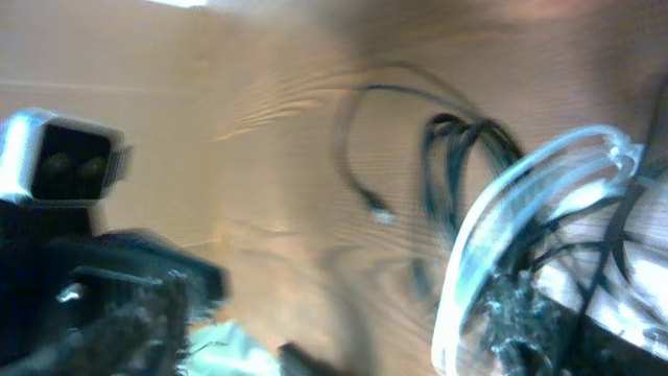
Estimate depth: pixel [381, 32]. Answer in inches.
Around 13.6 in
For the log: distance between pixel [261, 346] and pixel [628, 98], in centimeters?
Around 73.0 cm
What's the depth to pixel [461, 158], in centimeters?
Around 28.7 cm
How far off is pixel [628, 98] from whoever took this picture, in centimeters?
Around 19.5 cm
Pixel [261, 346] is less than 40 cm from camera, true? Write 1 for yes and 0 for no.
0
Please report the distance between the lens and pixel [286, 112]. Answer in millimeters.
Around 525 mm
